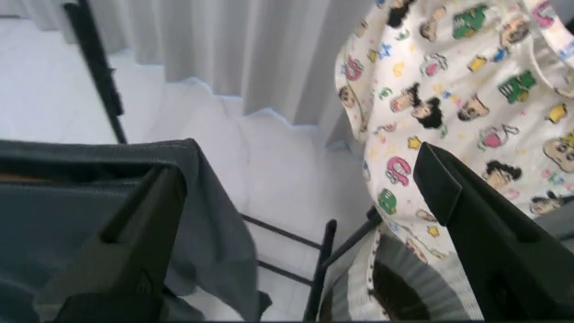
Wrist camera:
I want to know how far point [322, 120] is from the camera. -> Approximately 1406 millimeters
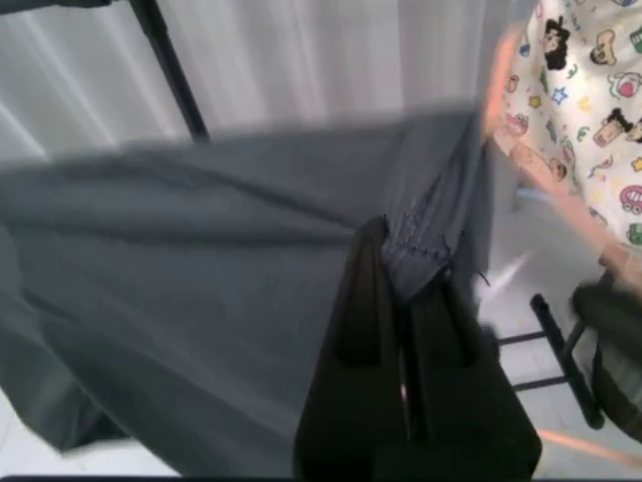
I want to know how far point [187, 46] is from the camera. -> Approximately 1119 millimeters
